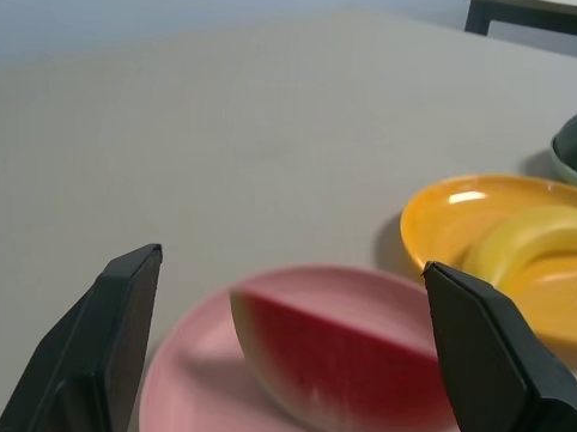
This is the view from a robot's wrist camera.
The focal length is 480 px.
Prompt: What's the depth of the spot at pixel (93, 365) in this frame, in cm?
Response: 7.6 centimeters

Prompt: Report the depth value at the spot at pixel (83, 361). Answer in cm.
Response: 7.7 centimeters

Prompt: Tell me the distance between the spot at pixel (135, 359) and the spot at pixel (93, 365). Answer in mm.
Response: 23 millimeters

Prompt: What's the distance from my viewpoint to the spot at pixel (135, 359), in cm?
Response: 9.8 centimeters

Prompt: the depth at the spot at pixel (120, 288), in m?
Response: 0.096 meters

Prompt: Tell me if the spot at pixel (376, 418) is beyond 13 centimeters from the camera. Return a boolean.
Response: true

